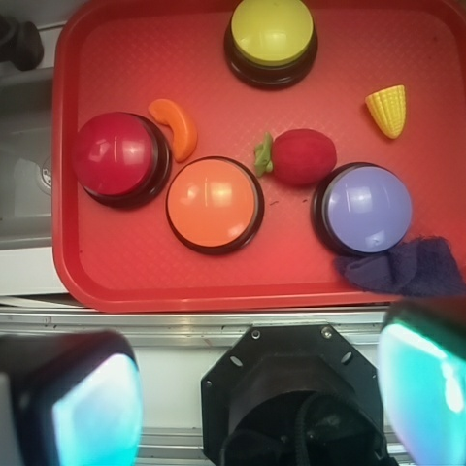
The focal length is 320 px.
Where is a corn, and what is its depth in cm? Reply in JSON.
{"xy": [388, 109], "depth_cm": 27.7}
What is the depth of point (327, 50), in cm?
30.2
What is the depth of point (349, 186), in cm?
26.4
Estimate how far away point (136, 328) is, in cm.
28.9
